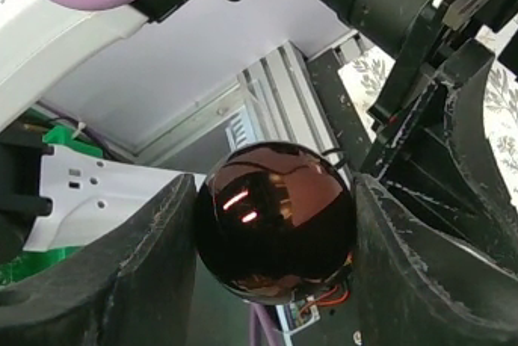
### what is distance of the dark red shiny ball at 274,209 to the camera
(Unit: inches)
Approximately 4.7 inches

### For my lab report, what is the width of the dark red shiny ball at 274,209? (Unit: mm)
Approximately 29 millimetres

